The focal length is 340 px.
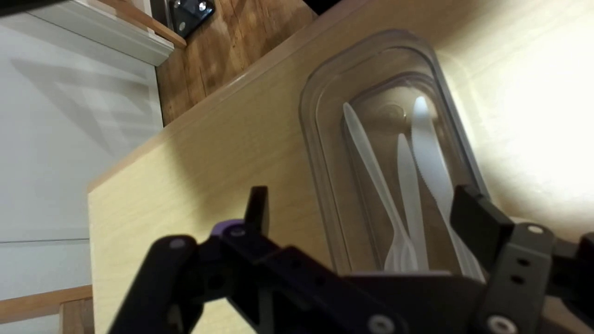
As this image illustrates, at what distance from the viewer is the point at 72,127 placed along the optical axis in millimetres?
1256

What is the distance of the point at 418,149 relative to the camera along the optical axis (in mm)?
213

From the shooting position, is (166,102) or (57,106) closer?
(57,106)

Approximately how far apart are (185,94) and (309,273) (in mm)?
1678

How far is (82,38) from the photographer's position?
1458 millimetres

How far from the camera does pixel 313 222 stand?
252 mm

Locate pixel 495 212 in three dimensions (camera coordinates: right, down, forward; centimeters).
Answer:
(7.6, 1.7, 13.1)

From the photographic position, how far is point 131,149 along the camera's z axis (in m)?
1.441

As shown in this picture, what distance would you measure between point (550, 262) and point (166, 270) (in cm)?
10.6

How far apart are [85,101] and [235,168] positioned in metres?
1.334

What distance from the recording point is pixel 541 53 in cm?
18.9

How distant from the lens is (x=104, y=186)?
1.398 ft

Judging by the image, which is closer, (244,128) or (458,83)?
(458,83)

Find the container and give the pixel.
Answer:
[324,186]

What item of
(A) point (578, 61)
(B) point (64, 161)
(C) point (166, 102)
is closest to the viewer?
(A) point (578, 61)

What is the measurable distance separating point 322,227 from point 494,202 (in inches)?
4.35

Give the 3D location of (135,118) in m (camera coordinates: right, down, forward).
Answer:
(-0.736, -0.221, 1.531)

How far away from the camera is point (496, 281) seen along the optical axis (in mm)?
85
